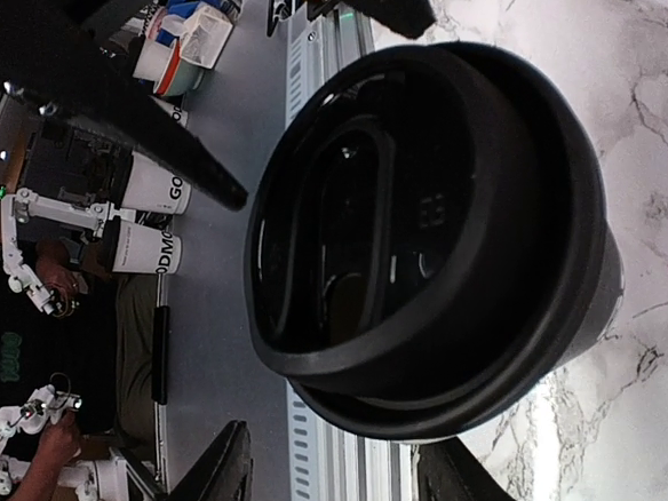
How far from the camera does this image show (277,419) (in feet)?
1.009

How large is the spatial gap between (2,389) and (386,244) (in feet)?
3.406

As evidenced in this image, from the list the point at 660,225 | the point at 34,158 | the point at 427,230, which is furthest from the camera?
the point at 34,158

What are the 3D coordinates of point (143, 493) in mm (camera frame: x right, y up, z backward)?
(-348, -449, -573)

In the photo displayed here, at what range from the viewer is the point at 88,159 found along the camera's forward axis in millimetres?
2765

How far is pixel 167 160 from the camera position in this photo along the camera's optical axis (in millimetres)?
73

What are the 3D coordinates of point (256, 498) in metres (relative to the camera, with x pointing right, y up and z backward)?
(-0.072, -0.232, -0.316)

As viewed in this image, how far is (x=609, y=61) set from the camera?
0.140m

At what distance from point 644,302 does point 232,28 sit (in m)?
0.705

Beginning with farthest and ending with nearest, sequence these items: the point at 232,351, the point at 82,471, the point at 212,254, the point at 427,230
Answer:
1. the point at 82,471
2. the point at 212,254
3. the point at 232,351
4. the point at 427,230

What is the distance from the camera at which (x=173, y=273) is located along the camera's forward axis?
1.949 feet

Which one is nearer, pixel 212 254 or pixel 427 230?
pixel 427 230

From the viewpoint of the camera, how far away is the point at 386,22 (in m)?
0.105

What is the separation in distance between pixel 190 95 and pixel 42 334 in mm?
670

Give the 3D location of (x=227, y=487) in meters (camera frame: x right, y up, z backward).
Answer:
(-0.022, -0.050, -0.071)

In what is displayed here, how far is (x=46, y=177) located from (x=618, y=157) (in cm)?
342.9

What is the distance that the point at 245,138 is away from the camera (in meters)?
0.451

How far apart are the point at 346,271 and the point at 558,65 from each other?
17.0 cm

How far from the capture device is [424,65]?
6.5 centimetres

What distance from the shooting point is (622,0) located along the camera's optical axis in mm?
132

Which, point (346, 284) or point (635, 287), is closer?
point (346, 284)

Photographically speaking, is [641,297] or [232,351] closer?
[641,297]

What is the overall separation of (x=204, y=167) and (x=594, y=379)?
0.162 m
